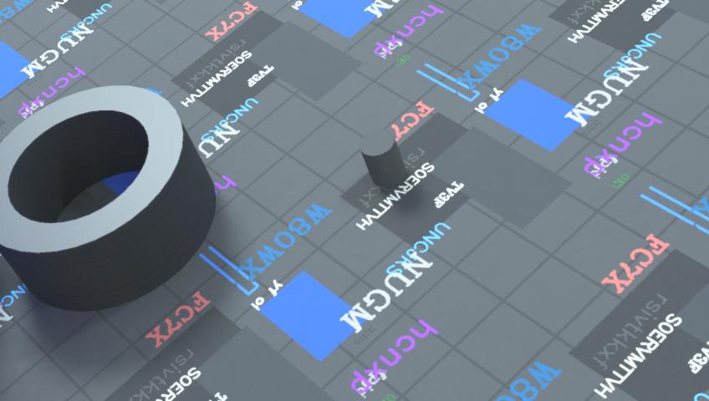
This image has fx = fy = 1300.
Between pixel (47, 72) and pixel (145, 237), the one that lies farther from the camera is pixel (47, 72).
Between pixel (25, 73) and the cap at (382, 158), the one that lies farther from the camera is pixel (25, 73).
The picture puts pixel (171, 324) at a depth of 0.631 m.
